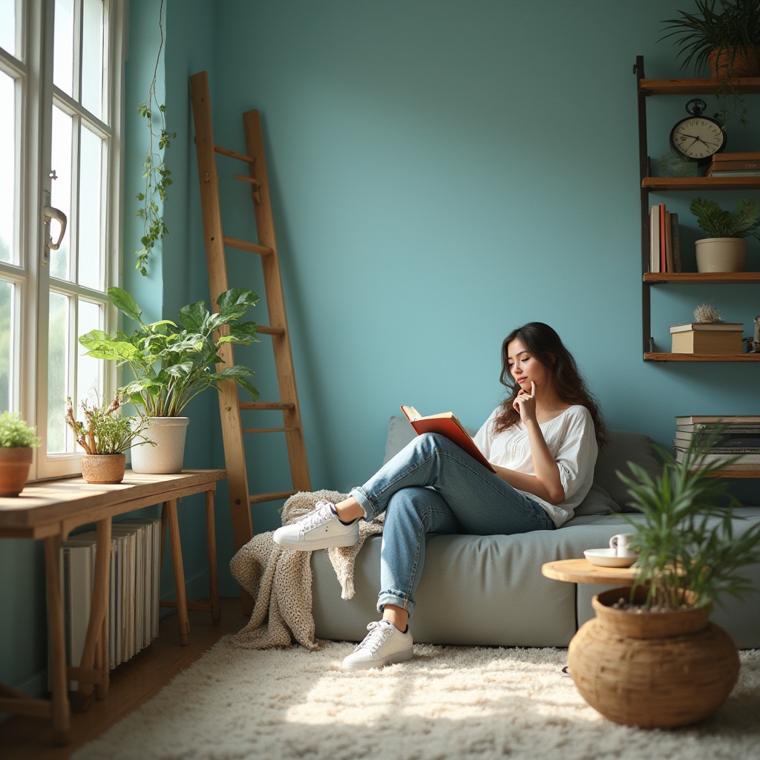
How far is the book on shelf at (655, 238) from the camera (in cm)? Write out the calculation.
Edge pixels: (655, 204), (654, 272)
True size: about 26.3 cm
Size in pixels = sqrt((655 - 654)^2 + (272 - 204)^2) = 68 px
Focal length: about 760 px
Distance from the camera = focal length * true size / size in pixels = 760 * 26.3 / 68 = 293.9 cm
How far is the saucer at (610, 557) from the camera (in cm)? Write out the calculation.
Edge pixels: (584, 557), (636, 557)
True size: about 12.7 cm
Size in pixels = 636 - 584 = 52 px
Distance from the camera = focal length * true size / size in pixels = 760 * 12.7 / 52 = 185.6 cm
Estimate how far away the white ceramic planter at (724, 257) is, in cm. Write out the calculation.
Edge pixels: (695, 255), (745, 255)
True size: about 19.1 cm
Size in pixels = 745 - 695 = 50 px
Distance from the camera = focal length * true size / size in pixels = 760 * 19.1 / 50 = 290.3 cm
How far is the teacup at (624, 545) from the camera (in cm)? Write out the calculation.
Edge pixels: (610, 538), (635, 556)
True size: about 7.6 cm
Size in pixels = sqrt((635 - 610)^2 + (556 - 538)^2) = 31 px
Distance from the camera = focal length * true size / size in pixels = 760 * 7.6 / 31 = 186.3 cm
